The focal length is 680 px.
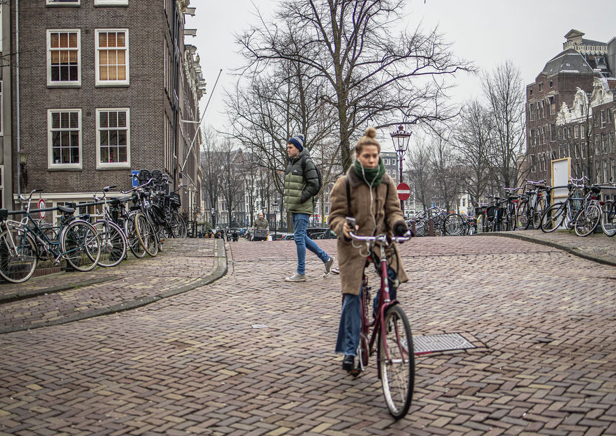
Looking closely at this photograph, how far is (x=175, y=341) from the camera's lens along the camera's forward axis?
266 inches

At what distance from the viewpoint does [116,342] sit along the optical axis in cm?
680

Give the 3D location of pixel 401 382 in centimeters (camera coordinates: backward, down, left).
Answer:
(-435, 105, -60)

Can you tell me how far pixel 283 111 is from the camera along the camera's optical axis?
38.3 m

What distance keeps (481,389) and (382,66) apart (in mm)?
24718

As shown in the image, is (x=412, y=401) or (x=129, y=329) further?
(x=129, y=329)

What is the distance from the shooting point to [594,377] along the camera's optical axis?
5097 millimetres

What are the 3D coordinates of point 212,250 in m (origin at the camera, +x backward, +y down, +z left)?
(-15.35, 0.73, 2.14)

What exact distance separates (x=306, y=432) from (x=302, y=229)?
610 centimetres

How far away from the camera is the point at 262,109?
38868mm

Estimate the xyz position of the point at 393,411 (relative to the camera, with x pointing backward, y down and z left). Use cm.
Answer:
(-440, 125, -55)

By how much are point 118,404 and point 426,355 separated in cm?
253

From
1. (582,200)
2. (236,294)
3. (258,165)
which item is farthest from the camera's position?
(258,165)

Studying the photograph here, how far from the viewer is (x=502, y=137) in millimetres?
52677

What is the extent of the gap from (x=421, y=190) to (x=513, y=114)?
86.9ft

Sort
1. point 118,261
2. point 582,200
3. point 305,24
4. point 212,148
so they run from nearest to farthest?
point 118,261, point 582,200, point 305,24, point 212,148

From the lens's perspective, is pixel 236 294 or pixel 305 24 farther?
pixel 305 24

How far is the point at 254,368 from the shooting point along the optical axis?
5703mm

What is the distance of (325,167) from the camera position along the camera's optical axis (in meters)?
36.3

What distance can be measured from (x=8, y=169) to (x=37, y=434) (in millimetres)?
28523

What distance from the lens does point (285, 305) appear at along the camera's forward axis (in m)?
8.47

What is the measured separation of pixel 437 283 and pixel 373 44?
66.2ft
